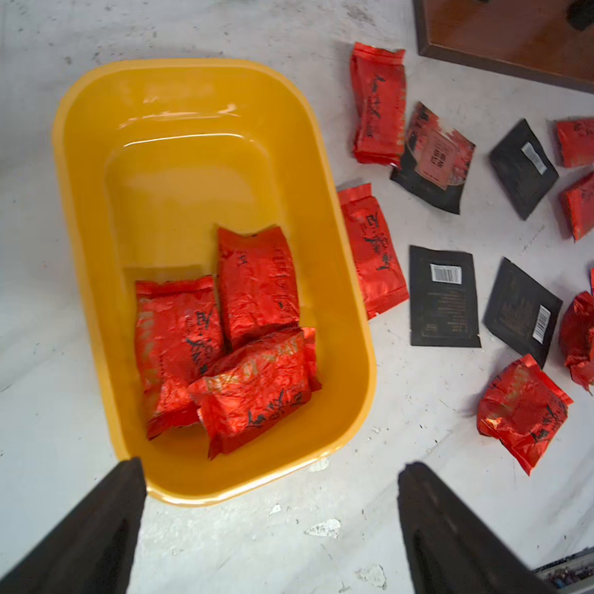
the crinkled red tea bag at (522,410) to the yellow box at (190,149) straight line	14 in
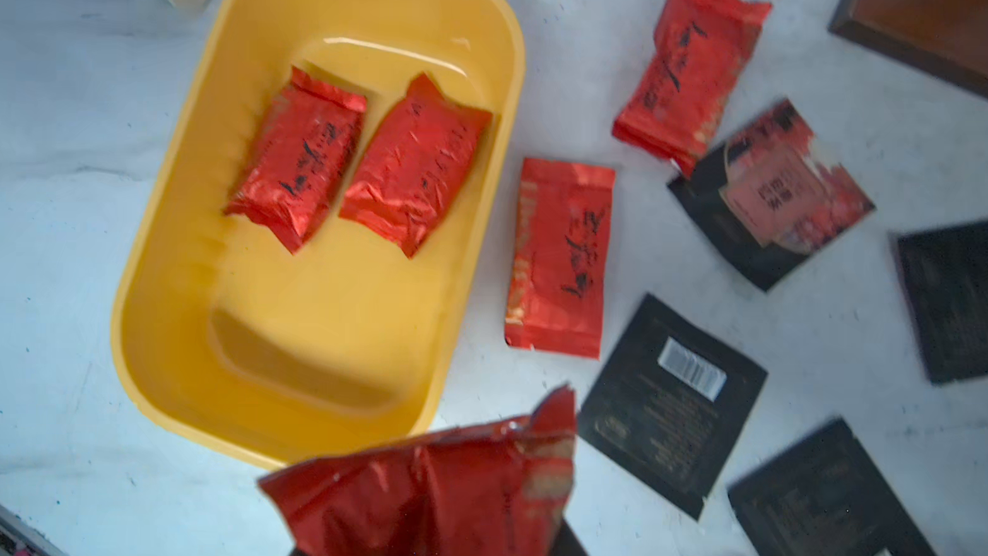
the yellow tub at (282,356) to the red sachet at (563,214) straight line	7 in
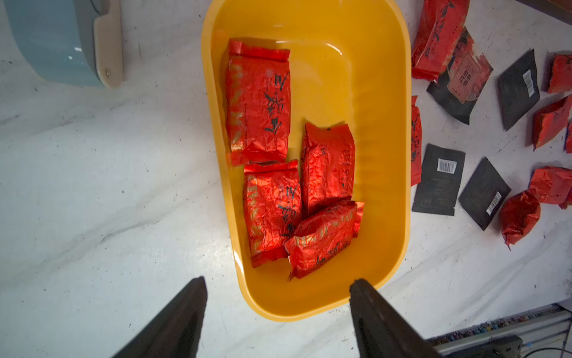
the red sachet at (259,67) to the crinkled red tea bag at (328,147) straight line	4 in
